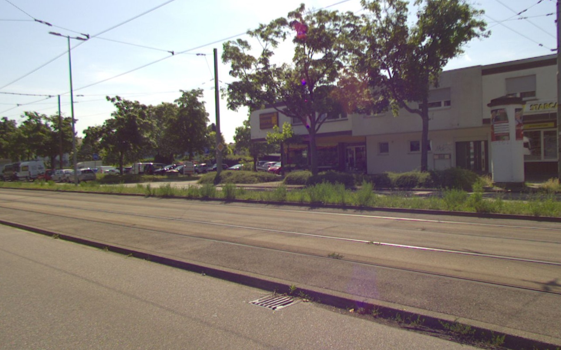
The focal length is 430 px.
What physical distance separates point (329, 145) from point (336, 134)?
10.4 feet

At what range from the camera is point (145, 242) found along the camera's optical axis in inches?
352

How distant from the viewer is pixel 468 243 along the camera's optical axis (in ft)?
24.0

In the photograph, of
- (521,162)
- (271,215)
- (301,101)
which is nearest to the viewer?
(271,215)

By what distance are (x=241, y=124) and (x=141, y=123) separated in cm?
2452

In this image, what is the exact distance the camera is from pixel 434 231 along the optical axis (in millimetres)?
8802

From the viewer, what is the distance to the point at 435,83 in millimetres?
26231

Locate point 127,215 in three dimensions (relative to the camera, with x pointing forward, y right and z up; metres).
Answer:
(14.19, -4.87, -1.26)

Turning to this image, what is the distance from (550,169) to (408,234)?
22432 millimetres

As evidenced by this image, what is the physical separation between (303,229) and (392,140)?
83.0ft

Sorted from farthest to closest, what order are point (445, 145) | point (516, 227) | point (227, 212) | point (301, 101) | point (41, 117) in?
point (41, 117) → point (445, 145) → point (301, 101) → point (227, 212) → point (516, 227)

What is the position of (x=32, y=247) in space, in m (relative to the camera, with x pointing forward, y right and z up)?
(9.40, -5.15, -1.47)

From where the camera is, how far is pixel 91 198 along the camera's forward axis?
23801mm

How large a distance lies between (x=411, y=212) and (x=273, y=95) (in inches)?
707

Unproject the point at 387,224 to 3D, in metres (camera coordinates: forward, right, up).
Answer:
(10.04, 2.51, -1.12)

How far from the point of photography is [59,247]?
916 cm

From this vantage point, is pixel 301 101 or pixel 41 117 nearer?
pixel 301 101

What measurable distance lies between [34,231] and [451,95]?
2474cm

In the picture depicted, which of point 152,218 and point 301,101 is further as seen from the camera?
point 301,101

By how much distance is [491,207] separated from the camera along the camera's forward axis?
33.4ft

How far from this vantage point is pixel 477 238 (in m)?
7.62

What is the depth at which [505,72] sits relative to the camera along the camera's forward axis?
2548cm

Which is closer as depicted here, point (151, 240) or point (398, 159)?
point (151, 240)
